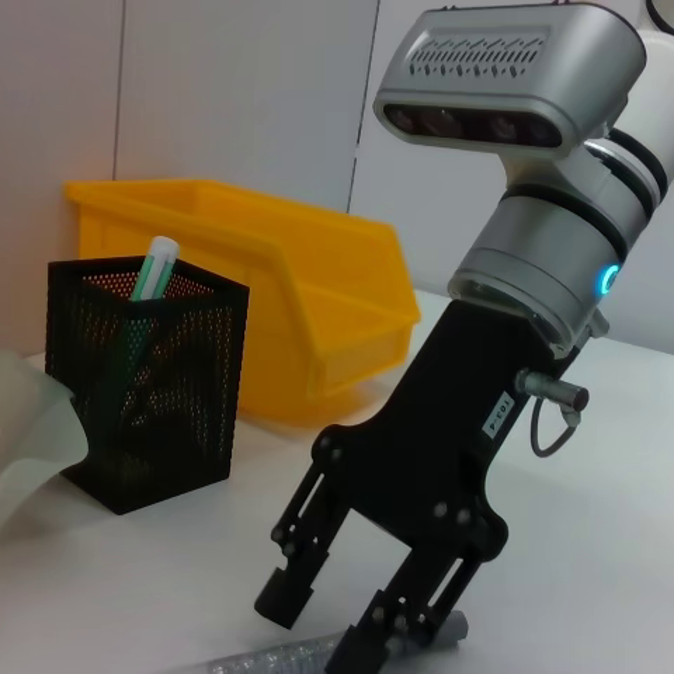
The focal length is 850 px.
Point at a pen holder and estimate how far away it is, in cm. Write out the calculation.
Pixel: (148, 381)
Edge pixels: (62, 383), (237, 390)
Size in the image = sqrt((237 - 62)^2 + (390 - 383)^2) = 175 px
True size: about 8.7 cm
Depth = focal length * true size / size in the image = 850 * 8.7 / 175 = 42.3 cm
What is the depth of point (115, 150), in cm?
62.2
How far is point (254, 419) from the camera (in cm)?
55.2
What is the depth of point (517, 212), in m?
0.33
